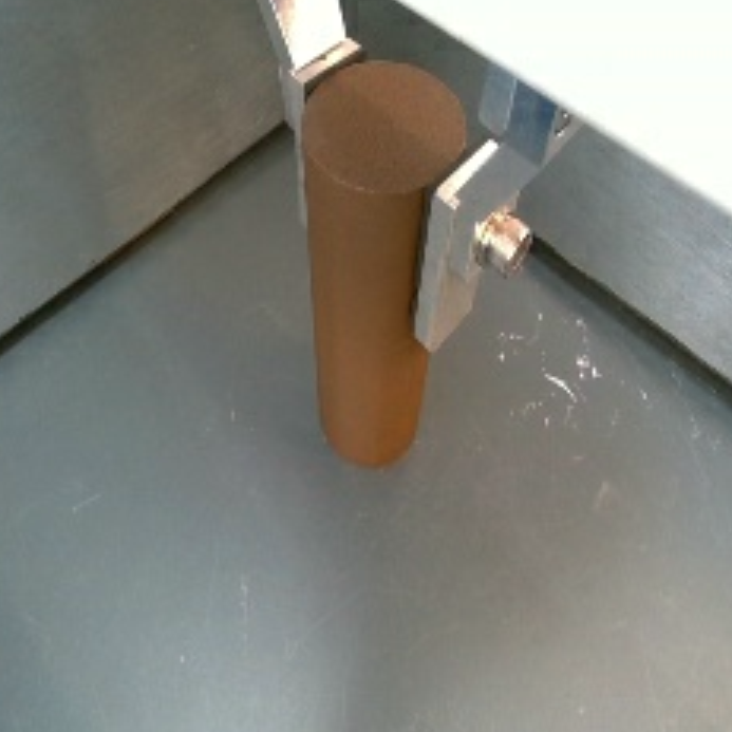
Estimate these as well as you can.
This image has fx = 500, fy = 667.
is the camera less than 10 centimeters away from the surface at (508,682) No.
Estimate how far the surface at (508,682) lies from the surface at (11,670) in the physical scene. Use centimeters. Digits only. 16.0
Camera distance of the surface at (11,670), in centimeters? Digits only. 15.5
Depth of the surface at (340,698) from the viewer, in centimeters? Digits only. 15.6
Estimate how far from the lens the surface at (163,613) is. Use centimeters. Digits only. 16.5
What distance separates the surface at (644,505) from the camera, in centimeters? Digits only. 18.9
